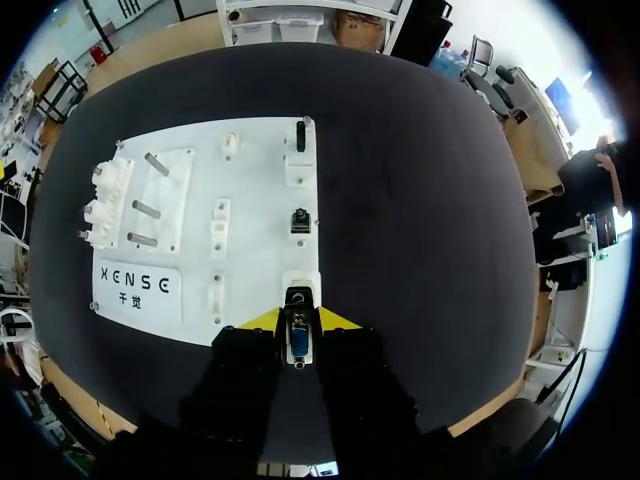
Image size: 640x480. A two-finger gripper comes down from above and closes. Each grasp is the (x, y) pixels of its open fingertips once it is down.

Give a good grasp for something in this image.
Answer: [[279, 225], [321, 226]]

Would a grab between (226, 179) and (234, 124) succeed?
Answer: Yes

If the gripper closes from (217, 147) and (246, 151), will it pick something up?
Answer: Yes

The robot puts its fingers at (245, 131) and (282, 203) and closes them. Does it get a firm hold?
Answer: No

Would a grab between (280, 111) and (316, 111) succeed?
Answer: No

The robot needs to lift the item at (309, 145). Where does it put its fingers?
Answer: [[280, 149], [319, 149]]

